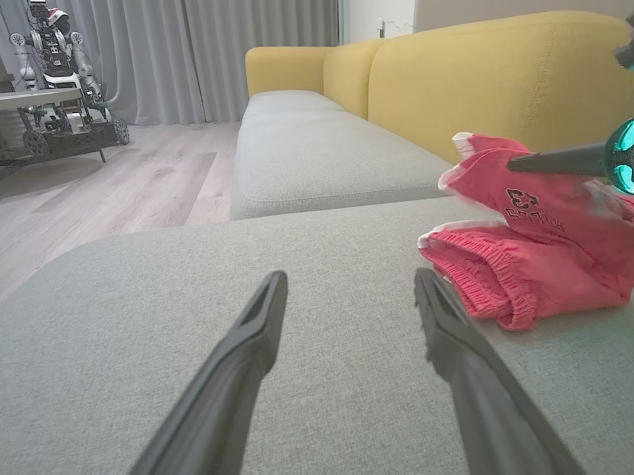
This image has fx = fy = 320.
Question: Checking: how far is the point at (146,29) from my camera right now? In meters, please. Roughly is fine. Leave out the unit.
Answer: 3.3

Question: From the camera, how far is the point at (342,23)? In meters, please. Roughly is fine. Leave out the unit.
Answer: 3.2

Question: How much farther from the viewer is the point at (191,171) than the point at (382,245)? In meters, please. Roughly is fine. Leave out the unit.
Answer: 1.7

